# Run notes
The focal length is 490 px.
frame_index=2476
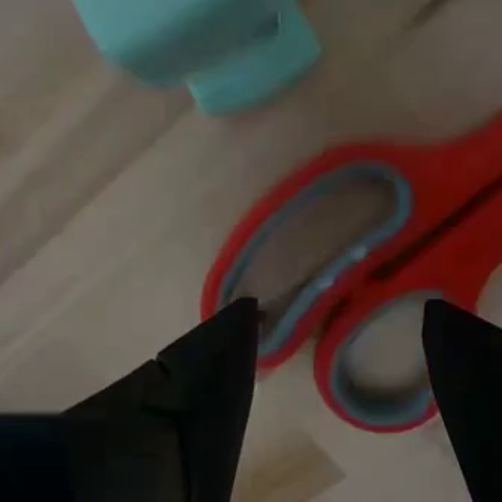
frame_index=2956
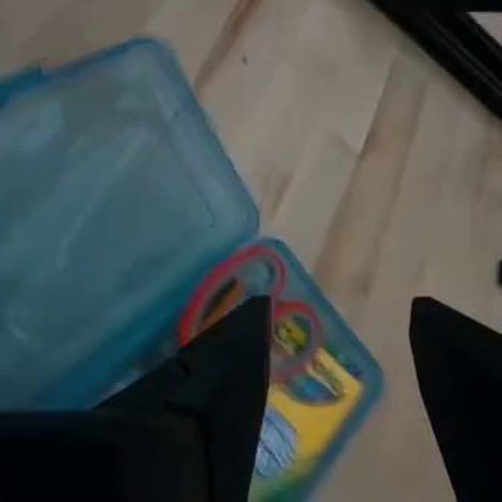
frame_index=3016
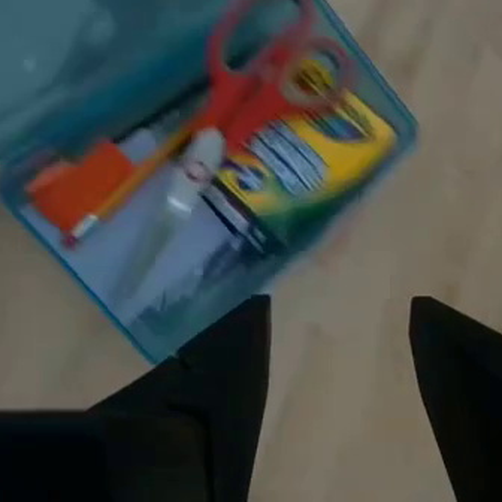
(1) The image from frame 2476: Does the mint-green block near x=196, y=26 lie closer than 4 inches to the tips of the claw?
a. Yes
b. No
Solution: a
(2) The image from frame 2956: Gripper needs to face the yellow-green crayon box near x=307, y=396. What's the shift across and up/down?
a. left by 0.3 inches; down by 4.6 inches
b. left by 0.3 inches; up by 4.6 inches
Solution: a
